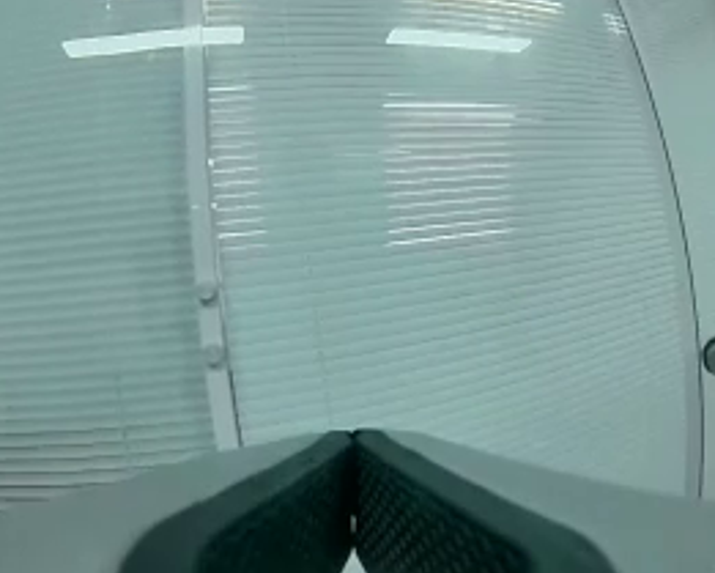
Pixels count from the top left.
depth reading for the surface at x=423, y=371 ... 0.72 m
depth reading for the surface at x=182, y=234 ... 0.62 m
depth reading for the surface at x=247, y=371 ... 0.65 m
depth reading for the surface at x=187, y=376 ... 0.62 m
depth reading for the surface at x=319, y=105 ... 0.68 m
